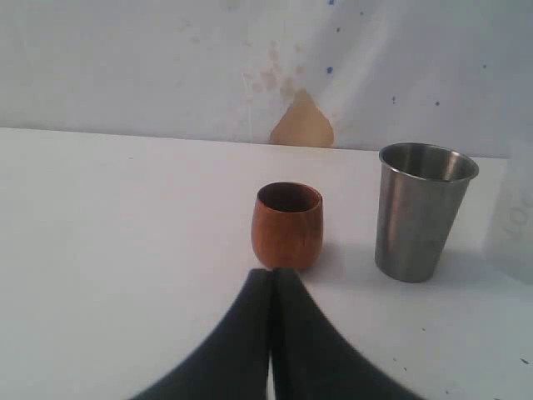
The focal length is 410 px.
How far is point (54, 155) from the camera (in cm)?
64.0
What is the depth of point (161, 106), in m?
0.702
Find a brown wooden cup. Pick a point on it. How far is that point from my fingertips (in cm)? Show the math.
Where the fingertips would meet: pixel (270, 291), depth ≈ 12.0 cm
Brown wooden cup: pixel (287, 222), depth ≈ 37.3 cm
Ahead = object depth − fingertip depth = 37.3 − 12.0 = 25.3 cm
Right of the fingertips ≈ 1.9 cm
Down from the fingertips ≈ 0.6 cm
Straight-line distance = √(ahead² + right² + down²) = √(25.3² + 1.9² + 0.6²) = 25.4 cm
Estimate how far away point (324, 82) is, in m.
0.663
